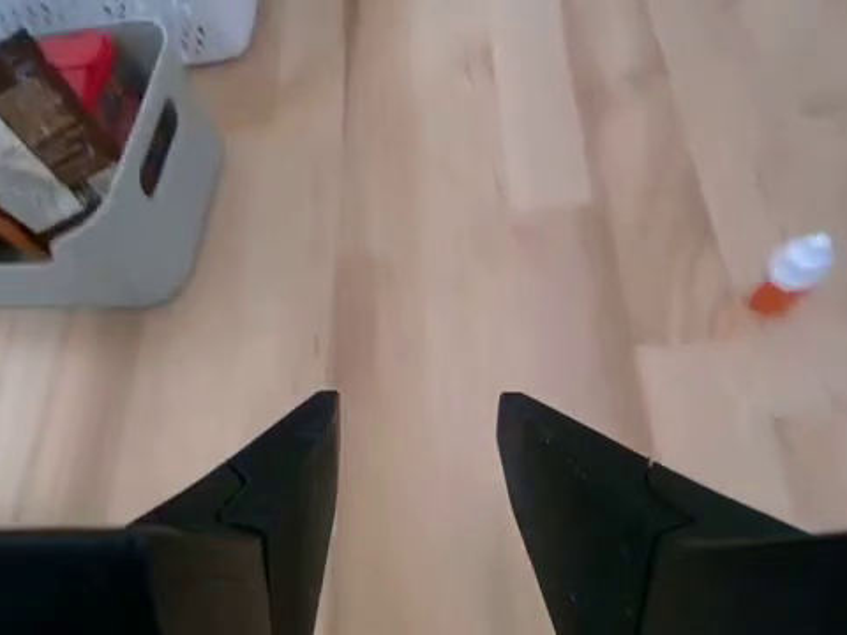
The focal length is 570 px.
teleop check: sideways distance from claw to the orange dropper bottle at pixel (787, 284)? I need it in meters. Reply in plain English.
Relative to the jaws, the side-to-side position of the orange dropper bottle at pixel (787, 284) is 0.159m to the right.
